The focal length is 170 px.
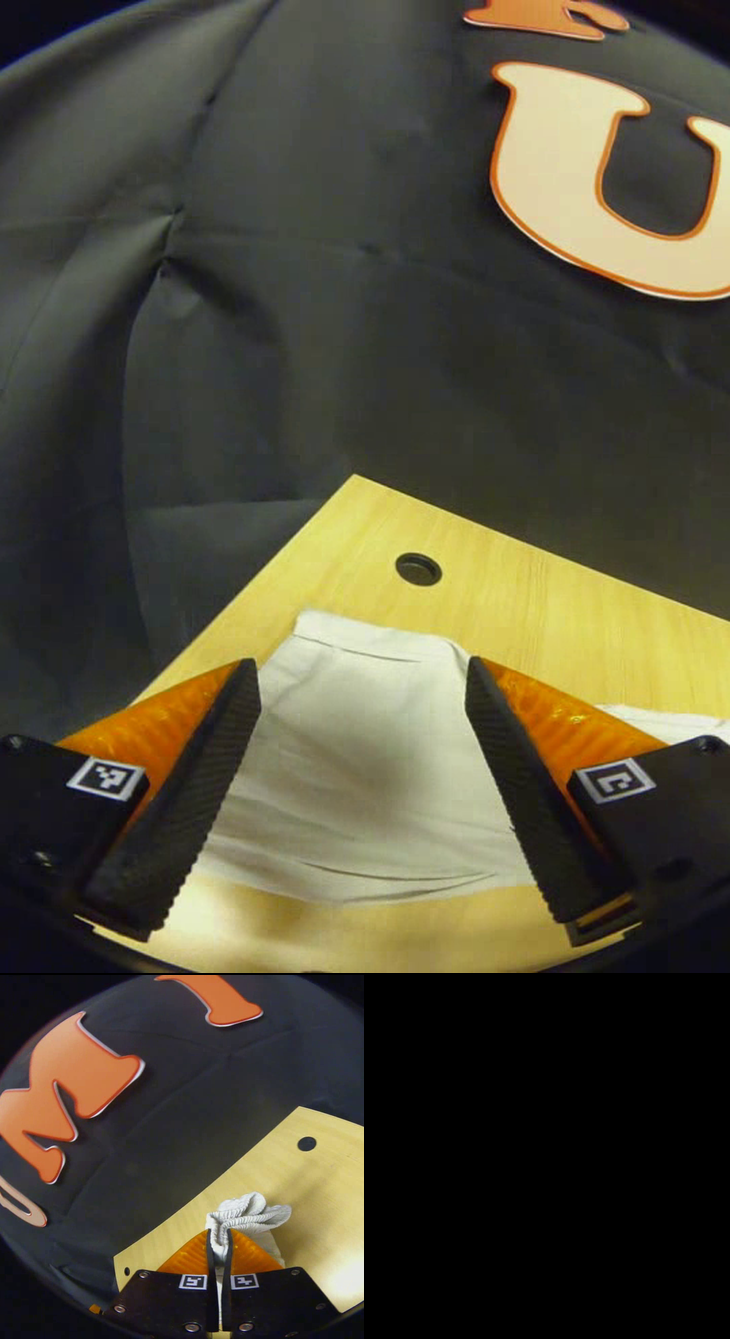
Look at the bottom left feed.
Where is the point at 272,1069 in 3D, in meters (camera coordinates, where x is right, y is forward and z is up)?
(0.257, 0.368, 0.312)

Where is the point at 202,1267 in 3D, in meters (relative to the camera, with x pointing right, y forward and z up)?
(0.008, 0.075, -0.075)

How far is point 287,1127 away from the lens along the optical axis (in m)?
0.46

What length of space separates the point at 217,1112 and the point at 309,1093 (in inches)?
16.02

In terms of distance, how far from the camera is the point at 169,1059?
304 mm

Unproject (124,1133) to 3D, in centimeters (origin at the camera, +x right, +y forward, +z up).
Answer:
(-14.1, 37.2, 6.5)

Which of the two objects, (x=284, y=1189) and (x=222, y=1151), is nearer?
(x=284, y=1189)

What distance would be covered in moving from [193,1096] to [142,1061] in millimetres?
159

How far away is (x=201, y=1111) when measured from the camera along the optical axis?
0.40 meters

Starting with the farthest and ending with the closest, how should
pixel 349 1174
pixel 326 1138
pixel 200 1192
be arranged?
1. pixel 200 1192
2. pixel 326 1138
3. pixel 349 1174

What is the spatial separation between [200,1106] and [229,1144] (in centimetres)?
16.9

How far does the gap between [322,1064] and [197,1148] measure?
2.026ft

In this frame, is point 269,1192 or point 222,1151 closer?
point 269,1192

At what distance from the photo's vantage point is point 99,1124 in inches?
13.46

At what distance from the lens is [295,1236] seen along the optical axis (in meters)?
0.23

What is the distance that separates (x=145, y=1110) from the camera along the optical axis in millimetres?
358

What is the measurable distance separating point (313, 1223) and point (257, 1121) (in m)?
0.38

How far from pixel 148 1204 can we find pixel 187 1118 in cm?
33.7

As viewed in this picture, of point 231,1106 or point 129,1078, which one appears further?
point 231,1106

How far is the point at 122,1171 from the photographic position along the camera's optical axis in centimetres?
42.6

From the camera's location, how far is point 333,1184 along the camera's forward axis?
0.773 feet

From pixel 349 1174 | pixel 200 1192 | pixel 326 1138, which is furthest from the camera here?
pixel 200 1192

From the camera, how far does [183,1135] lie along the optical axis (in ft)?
1.39
